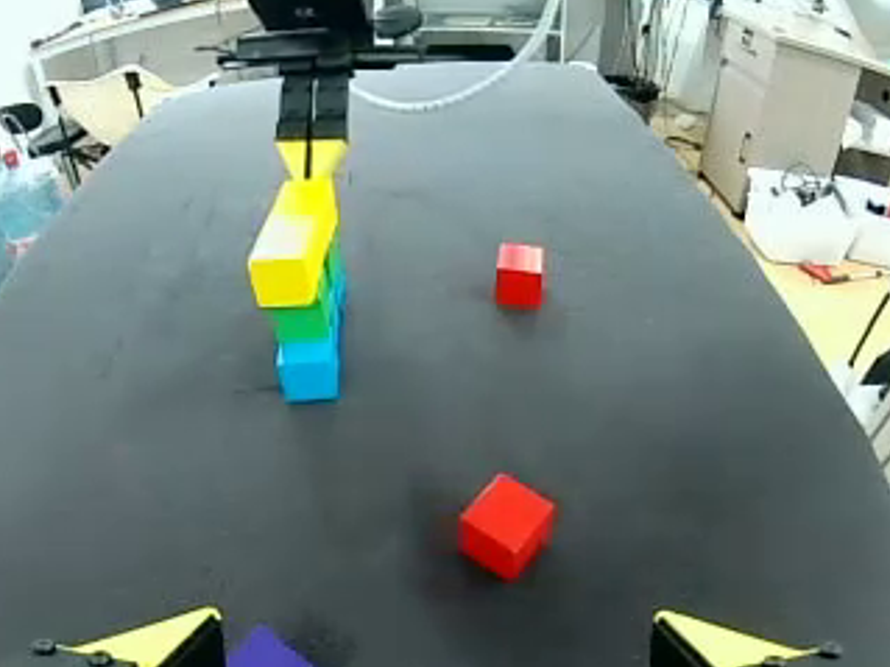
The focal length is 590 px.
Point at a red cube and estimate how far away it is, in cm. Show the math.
Pixel: (503, 531)
Edges: (476, 563), (534, 491)
Span in the image = sqrt((534 - 476)**2 + (563 - 491)**2) = 92 px
True span ~ 4.1 cm
Depth = focal length * true span / span in the image = 590 * 4.1 / 92 = 26.3 cm
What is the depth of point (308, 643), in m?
0.241
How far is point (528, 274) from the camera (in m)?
0.370
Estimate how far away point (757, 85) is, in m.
1.592
